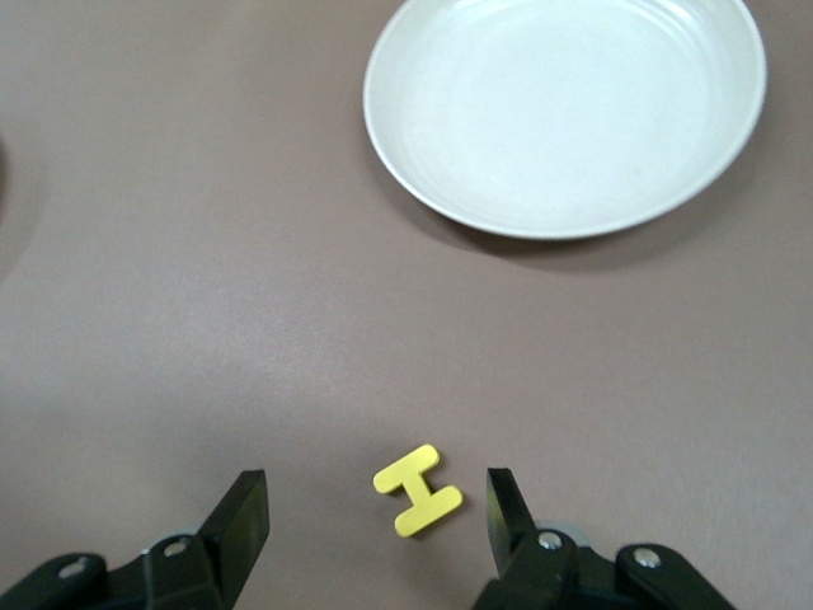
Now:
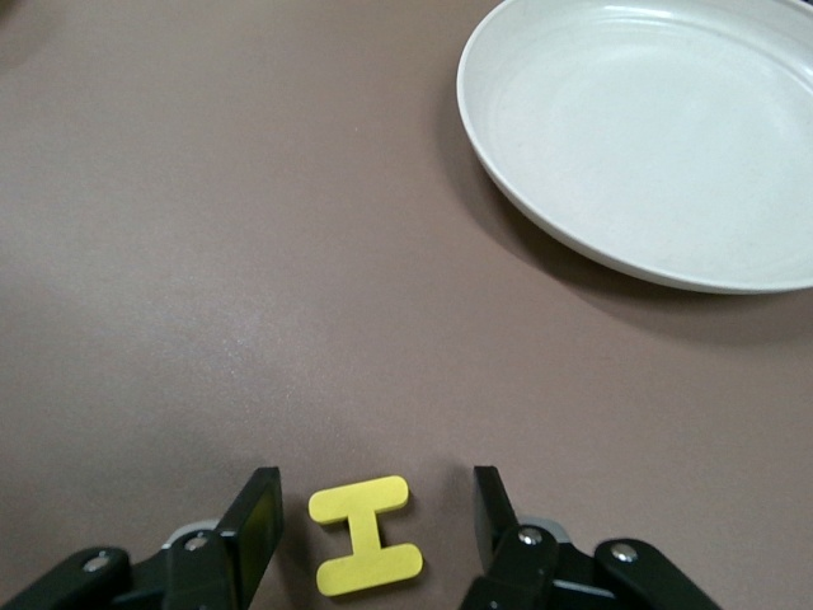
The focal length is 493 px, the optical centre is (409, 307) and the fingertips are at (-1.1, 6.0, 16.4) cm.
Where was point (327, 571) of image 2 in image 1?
[400, 521]
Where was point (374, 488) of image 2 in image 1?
[413, 458]
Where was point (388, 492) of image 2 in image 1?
[423, 457]
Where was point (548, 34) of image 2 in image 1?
[430, 41]
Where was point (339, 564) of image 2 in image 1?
[407, 514]
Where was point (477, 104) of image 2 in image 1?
[390, 132]
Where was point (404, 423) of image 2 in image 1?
[420, 407]
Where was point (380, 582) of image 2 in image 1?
[437, 517]
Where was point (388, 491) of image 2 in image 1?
[423, 457]
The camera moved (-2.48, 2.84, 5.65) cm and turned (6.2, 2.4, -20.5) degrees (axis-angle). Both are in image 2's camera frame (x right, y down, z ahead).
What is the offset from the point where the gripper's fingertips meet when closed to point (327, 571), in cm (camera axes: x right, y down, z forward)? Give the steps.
In image 1: (400, 521)
Lens distortion: small
With the camera's turn undone = (400, 521) rotated by (-6.2, -2.4, 20.5) degrees = (290, 566)
Disparity in x = 290 - 327 = -37 px
Pixels from centre = 290 - 409 = -119 px
Depth = (focal length * move right - pixels from centre * move ahead) / disparity = (493 * (-2.48) - (-119) * 5.65) / (-37) = (-1222.64 - (-672.35)) / (-37) = -550.29 / (-37) = 14.9 cm
Right of the camera = (x - centre x) * depth / focal length = (327 - 409) * 14.9 / 493 = -2.5 cm
Down from the camera = (y - centre y) * depth / focal length = (571 - 307) * 14.9 / 493 = 8.0 cm
From the fingertips = (right, down, depth) - fingertips = (-2.5, 8.0, 14.9) - (-1.1, 6.0, 16.4) = (-1.4, 2.0, -1.5) cm
Is that point where the fingertips would close? no
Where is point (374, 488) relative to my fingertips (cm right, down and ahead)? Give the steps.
In image 1: (413, 458)
Lens distortion: small
With the camera's turn undone = (413, 458) rotated by (-6.2, -2.4, 20.5) degrees = (327, 506)
Disparity in x = 327 - 374 = -47 px
Pixels from centre = 327 - 409 = -82 px
Depth = (focal length * move right - pixels from centre * move ahead) / disparity = (493 * (-2.48) - (-82) * 5.65) / (-47) = (-1222.64 - (-463.3)) / (-47) = -759.34 / (-47) = 16.2 cm
Right of the camera = (x - centre x) * depth / focal length = (374 - 409) * 16.2 / 493 = -1.2 cm
Down from the camera = (y - centre y) * depth / focal length = (488 - 307) * 16.2 / 493 = 5.9 cm
From the fingertips = (right, down, depth) - fingertips = (-1.2, 5.9, 16.2) - (-1.1, 6.0, 16.4) = (-0.1, -0.1, -0.2) cm
Is that point where the fingertips would close? yes
